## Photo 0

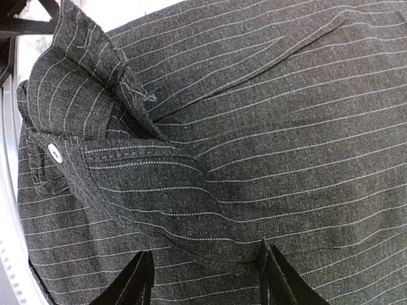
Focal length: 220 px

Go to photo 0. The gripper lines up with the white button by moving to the left.
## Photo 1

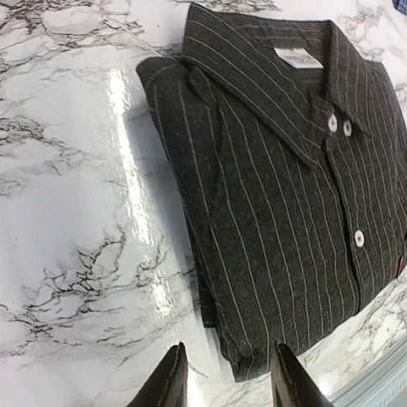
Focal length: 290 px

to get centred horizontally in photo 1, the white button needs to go left.
